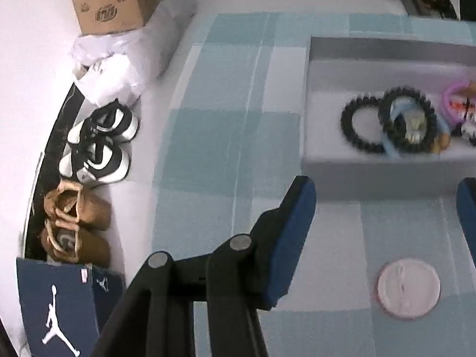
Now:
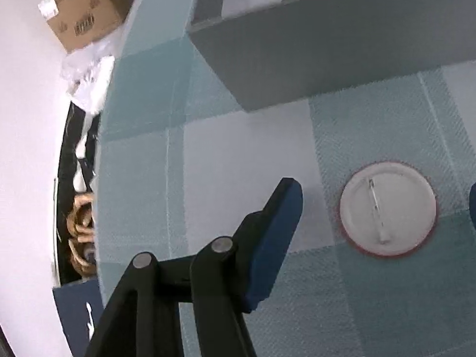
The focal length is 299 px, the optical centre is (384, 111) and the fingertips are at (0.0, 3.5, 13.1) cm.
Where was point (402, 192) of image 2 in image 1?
[420, 278]
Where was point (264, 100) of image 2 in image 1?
[326, 199]
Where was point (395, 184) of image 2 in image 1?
[416, 273]
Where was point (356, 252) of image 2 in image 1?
[385, 314]
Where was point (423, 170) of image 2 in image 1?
[435, 267]
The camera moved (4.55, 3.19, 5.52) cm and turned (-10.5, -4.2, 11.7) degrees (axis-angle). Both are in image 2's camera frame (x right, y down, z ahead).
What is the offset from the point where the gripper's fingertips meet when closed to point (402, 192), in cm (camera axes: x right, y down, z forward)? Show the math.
Same point in image 1: (420, 278)
Lens distortion: too large to triangulate
Depth ≈ 12.3 cm
Right of the camera = (x - centre x) · depth / focal length = (402 - 384) · 12.3 / 299 = 0.7 cm
Down from the camera = (y - centre y) · depth / focal length = (192 - 111) · 12.3 / 299 = 3.3 cm
From the fingertips = (right, down, depth) - fingertips = (0.7, 3.3, 12.3) - (0.0, 3.5, 13.1) = (0.7, -0.2, -0.8) cm
If I closed now, would that point be between the fingertips? yes
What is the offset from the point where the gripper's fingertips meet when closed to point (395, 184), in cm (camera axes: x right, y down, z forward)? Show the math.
Same point in image 1: (416, 273)
Lens distortion: too large to triangulate
Depth ≈ 12.4 cm
Right of the camera = (x - centre x) · depth / focal length = (395 - 384) · 12.4 / 299 = 0.5 cm
Down from the camera = (y - centre y) · depth / focal length = (184 - 111) · 12.4 / 299 = 3.0 cm
From the fingertips = (right, down, depth) - fingertips = (0.5, 3.0, 12.4) - (0.0, 3.5, 13.1) = (0.5, -0.5, -0.7) cm
If I closed now, would that point be between the fingertips? yes
